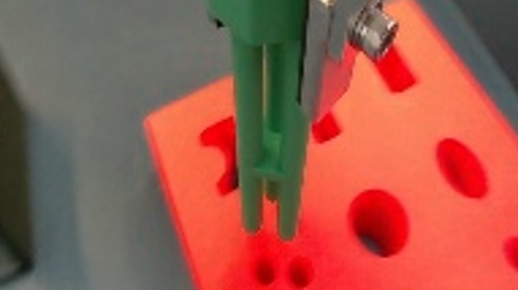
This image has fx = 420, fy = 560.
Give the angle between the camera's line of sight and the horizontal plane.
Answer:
57°
